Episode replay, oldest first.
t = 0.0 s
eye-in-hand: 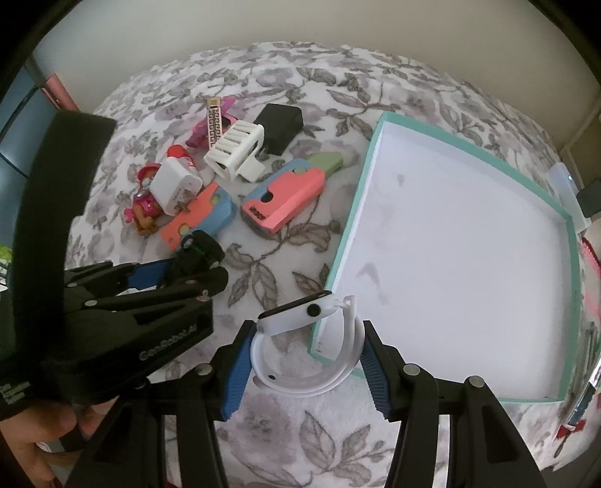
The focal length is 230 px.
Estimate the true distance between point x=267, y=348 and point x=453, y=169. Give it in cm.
about 24.2 centimetres

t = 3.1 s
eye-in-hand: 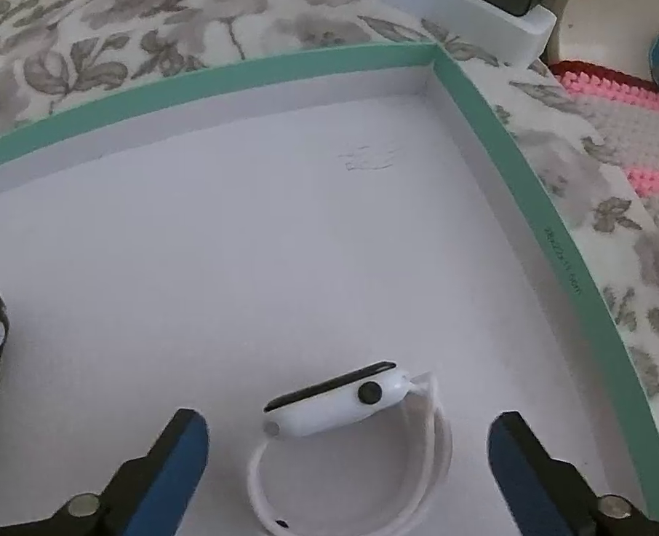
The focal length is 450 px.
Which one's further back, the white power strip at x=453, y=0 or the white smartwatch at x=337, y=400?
the white power strip

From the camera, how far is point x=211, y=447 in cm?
about 12.5 centimetres

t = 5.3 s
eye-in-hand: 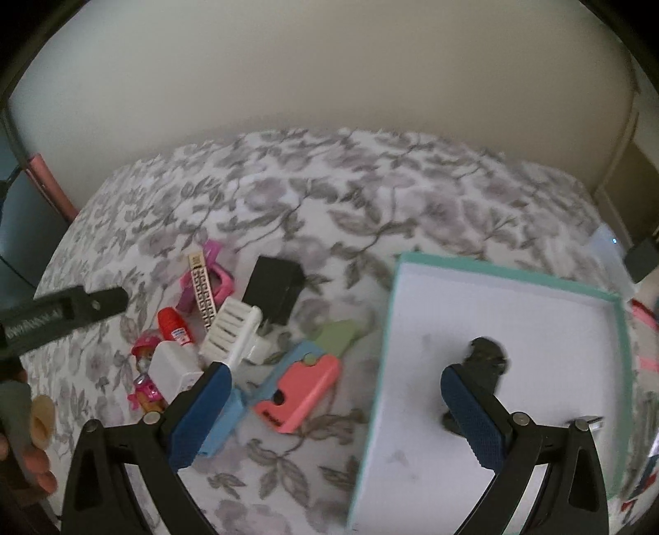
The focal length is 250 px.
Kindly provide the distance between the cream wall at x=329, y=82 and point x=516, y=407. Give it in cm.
about 51.0 centimetres

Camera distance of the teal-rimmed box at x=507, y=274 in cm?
about 18.4 centimetres

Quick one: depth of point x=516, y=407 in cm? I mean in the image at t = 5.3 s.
about 15.0 centimetres

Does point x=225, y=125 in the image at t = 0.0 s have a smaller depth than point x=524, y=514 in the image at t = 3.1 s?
no

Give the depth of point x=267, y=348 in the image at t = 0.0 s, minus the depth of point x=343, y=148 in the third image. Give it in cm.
-17.6 centimetres

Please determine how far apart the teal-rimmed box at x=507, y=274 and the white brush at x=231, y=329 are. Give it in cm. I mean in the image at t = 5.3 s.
about 22.8 centimetres

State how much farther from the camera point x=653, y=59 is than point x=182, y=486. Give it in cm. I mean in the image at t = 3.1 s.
about 16.2 centimetres

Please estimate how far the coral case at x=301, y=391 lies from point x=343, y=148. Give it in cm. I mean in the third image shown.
about 33.2 centimetres

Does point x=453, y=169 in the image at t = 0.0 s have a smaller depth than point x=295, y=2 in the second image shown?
yes

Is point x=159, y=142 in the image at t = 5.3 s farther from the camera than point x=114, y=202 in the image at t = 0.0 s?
yes

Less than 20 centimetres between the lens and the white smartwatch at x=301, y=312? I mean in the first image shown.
yes

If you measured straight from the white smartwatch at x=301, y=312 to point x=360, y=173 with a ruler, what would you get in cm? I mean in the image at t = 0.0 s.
about 15.5 centimetres

